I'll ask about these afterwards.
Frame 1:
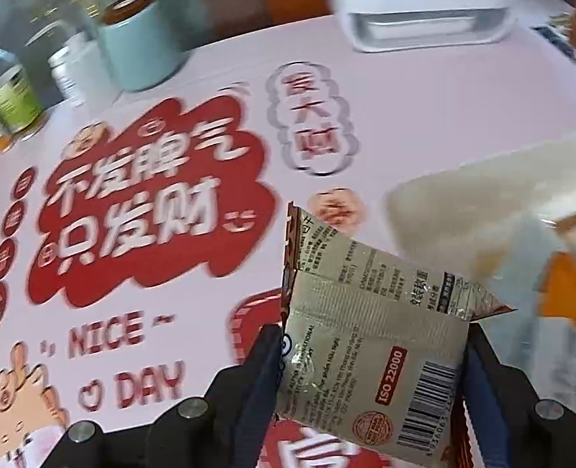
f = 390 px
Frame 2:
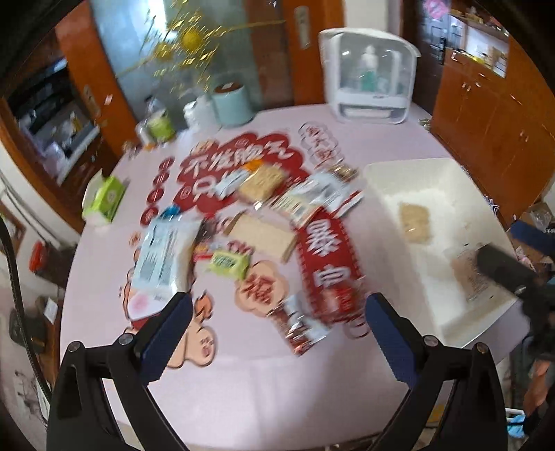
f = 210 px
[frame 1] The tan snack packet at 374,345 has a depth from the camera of ten centimetres.
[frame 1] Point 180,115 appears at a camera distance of forty-nine centimetres.
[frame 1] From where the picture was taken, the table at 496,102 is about forty centimetres away.
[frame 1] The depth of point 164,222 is thirty-nine centimetres.
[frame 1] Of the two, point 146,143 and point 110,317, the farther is point 146,143.
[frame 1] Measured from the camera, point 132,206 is forty-two centimetres away.
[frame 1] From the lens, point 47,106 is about sixty-one centimetres away.
